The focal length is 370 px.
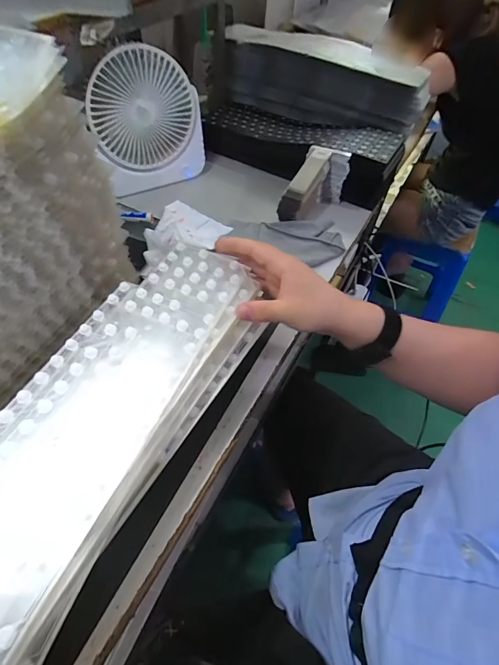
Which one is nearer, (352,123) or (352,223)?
(352,223)

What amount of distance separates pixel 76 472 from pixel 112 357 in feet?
0.328

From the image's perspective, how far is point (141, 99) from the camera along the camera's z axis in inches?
21.88

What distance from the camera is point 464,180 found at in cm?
118.2

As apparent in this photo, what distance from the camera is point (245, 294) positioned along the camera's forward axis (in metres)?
0.394

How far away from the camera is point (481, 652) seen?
19.0 cm

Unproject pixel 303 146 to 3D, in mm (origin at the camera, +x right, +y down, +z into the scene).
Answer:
(97, -337, 665)

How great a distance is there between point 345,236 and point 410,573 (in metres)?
0.476

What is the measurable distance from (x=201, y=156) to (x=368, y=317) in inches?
18.65

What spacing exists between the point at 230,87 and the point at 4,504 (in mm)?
800

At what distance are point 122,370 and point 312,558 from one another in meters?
0.326

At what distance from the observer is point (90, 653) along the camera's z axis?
271 millimetres

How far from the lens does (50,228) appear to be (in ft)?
1.047

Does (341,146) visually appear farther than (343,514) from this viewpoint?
Yes

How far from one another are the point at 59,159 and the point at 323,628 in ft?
1.704

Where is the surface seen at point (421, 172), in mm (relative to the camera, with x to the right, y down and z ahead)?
(642, -598, 1369)

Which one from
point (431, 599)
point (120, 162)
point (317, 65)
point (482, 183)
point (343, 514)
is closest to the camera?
point (431, 599)

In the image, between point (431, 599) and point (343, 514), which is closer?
point (431, 599)

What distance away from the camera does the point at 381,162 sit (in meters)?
0.605

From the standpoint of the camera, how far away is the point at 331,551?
16.63 inches

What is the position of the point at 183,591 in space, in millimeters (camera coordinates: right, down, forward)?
(-190, 741, 1050)

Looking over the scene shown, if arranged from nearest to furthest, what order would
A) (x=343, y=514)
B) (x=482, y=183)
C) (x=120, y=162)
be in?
(x=343, y=514) < (x=120, y=162) < (x=482, y=183)

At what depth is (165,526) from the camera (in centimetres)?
32.7
